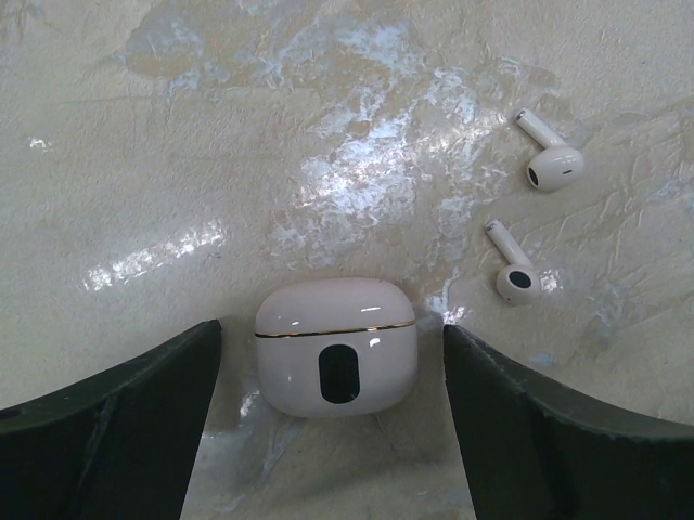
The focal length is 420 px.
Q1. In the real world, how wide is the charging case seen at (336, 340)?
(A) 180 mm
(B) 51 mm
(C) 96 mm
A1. B

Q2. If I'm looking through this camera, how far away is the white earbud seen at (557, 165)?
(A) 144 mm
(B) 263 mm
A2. A

